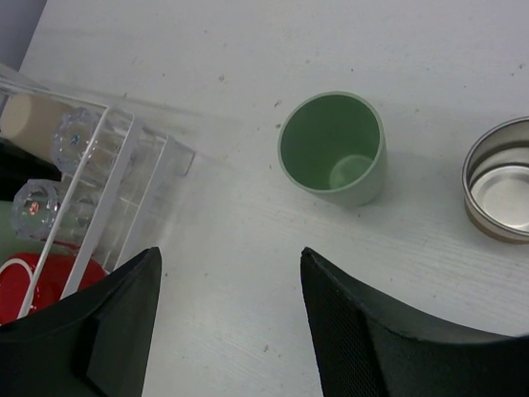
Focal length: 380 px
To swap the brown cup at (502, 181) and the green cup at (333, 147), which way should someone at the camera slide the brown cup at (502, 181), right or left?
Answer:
left
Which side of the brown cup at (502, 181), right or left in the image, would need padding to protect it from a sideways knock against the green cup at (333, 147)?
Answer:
left
